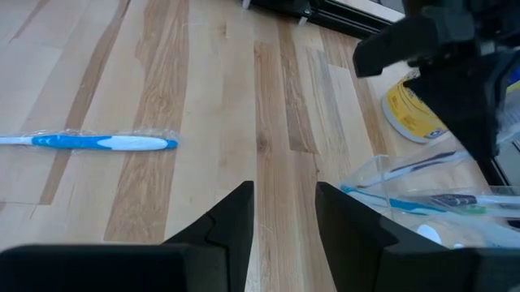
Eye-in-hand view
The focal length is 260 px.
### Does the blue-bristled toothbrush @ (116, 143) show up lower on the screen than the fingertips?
no

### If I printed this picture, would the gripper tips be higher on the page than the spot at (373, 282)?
yes

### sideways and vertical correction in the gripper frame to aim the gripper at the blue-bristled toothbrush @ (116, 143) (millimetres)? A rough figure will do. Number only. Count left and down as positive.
145, 27

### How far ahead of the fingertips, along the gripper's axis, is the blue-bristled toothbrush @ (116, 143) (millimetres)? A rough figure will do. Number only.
134

